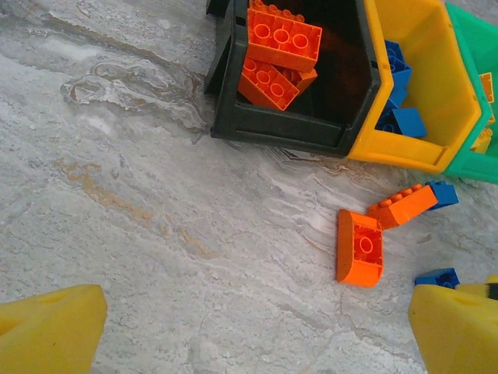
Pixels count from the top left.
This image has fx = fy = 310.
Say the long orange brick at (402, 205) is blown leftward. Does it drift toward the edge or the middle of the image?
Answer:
the middle
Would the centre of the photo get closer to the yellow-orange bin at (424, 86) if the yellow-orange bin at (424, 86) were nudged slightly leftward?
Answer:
yes
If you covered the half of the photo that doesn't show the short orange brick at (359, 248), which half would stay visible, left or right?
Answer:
right
